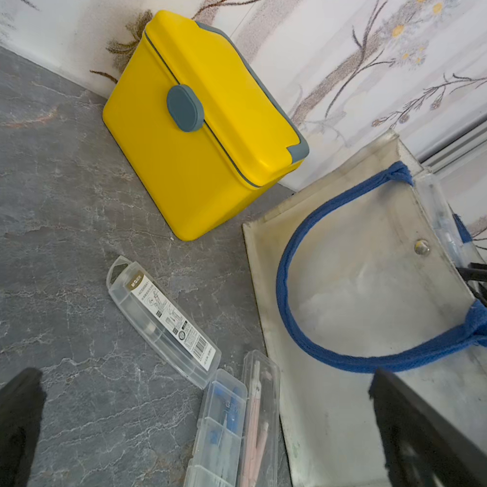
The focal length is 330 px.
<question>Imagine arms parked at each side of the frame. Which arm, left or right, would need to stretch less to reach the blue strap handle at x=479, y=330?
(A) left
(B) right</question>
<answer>(B)</answer>
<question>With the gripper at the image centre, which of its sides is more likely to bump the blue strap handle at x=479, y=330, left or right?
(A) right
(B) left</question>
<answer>(A)</answer>
